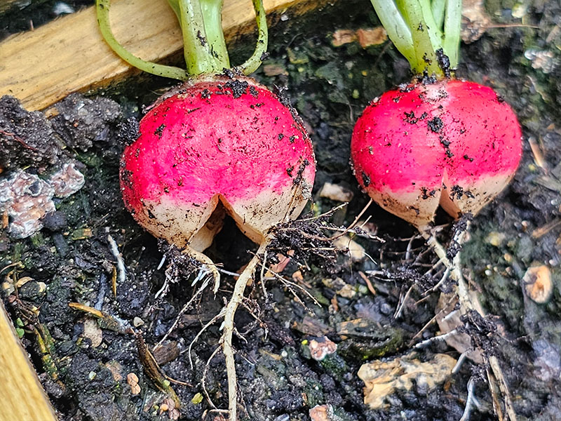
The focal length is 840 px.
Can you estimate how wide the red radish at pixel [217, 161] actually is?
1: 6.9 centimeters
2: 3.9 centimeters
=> 2
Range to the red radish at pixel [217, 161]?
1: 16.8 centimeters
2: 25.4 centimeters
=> 1
